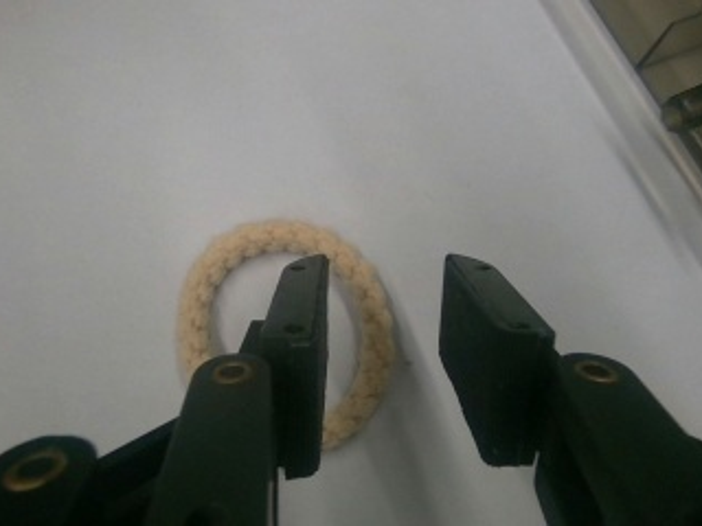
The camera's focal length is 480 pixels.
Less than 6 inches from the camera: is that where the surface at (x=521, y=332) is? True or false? True
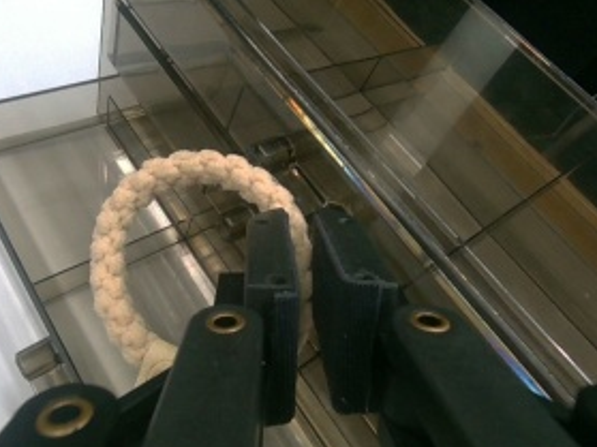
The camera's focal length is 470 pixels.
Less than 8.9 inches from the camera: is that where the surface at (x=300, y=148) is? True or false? True
